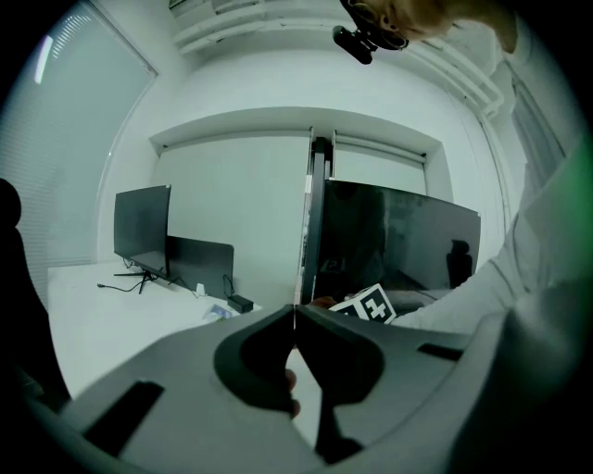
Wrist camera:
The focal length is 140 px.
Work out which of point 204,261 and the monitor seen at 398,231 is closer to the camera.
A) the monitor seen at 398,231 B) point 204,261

A

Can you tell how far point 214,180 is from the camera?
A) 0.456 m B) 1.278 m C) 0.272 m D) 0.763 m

D

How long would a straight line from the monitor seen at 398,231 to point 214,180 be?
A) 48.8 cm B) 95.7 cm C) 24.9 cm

B

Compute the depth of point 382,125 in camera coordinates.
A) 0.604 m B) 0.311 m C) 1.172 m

A

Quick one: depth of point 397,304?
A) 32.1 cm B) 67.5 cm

A

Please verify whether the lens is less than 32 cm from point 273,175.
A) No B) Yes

A

